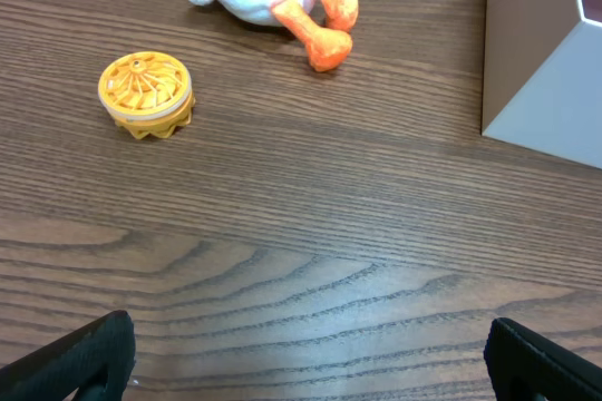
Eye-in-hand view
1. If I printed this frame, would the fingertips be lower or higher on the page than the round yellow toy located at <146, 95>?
Lower
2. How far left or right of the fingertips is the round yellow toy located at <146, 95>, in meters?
Left: 0.093 meters
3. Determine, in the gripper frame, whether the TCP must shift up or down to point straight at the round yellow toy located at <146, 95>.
Up
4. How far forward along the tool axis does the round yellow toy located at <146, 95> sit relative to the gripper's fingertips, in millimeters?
Approx. 136 millimeters
